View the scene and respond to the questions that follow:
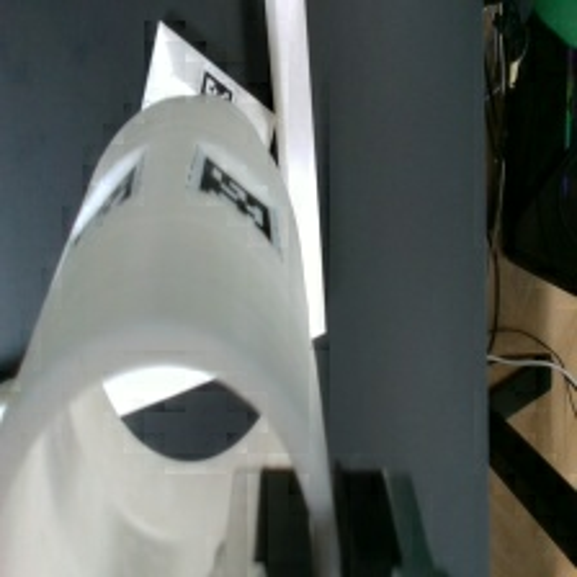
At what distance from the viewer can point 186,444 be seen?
31.9 centimetres

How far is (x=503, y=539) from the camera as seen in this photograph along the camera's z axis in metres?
1.374

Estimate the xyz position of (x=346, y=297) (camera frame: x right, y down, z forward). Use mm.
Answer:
(45, 6, 338)

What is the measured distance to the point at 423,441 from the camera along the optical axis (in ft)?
1.237

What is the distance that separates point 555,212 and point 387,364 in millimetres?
965

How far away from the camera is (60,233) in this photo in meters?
0.277

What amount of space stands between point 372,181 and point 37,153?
24.0 centimetres

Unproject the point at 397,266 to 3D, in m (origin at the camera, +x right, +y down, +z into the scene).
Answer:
(0.090, -0.008, 0.347)

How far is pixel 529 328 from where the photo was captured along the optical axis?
1324 millimetres

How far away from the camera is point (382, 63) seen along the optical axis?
1.050 ft

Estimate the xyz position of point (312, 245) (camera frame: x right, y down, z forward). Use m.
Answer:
(0.015, -0.015, 0.293)

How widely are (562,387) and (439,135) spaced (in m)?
1.344

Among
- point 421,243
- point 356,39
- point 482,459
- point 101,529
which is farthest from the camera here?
point 482,459

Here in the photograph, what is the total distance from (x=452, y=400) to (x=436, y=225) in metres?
0.097

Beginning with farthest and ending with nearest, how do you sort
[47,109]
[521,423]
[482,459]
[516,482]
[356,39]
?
[521,423] → [516,482] → [482,459] → [356,39] → [47,109]

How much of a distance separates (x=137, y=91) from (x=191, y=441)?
5.98 inches

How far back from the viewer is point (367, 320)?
13.61 inches

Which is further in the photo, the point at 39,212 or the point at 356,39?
the point at 356,39

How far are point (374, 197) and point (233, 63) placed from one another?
12.7cm

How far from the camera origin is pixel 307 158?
28.4 centimetres

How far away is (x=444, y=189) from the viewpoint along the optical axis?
1.142 ft

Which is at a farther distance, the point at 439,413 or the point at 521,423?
the point at 521,423

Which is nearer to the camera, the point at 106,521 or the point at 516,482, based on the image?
the point at 106,521
